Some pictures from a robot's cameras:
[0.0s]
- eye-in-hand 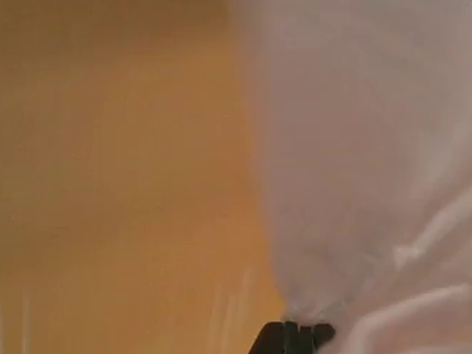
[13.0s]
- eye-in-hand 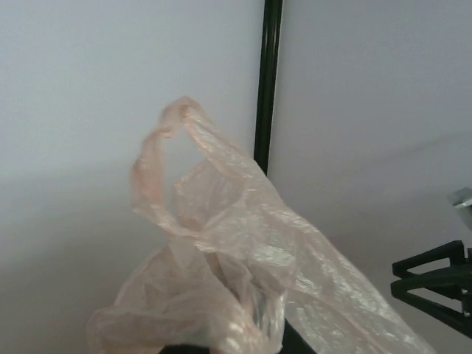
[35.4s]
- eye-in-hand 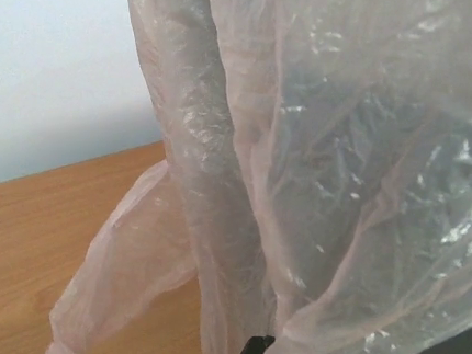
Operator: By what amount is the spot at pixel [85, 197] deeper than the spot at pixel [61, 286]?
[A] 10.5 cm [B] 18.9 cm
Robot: A
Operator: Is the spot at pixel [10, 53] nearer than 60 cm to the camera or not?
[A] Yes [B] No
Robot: A
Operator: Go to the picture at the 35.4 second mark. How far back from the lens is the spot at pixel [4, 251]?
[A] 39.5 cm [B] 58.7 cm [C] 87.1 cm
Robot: A
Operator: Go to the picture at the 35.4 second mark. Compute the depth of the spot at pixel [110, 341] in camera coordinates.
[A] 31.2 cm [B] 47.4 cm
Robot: A
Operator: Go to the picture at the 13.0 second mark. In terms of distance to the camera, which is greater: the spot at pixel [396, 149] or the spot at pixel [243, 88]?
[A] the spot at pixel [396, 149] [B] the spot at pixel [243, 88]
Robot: B
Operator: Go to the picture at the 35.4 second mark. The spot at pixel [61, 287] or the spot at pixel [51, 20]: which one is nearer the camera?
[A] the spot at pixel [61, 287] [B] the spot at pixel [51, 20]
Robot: A
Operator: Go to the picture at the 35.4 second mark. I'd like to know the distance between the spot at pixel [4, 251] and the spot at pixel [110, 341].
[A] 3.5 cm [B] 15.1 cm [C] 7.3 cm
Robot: B
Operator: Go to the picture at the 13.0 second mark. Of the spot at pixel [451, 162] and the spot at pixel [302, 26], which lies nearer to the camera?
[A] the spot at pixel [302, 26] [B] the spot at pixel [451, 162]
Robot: B
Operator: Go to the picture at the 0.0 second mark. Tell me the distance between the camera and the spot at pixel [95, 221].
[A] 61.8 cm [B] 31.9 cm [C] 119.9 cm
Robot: B
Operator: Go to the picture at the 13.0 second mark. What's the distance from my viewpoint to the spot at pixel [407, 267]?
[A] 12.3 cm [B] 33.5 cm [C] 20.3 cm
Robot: B
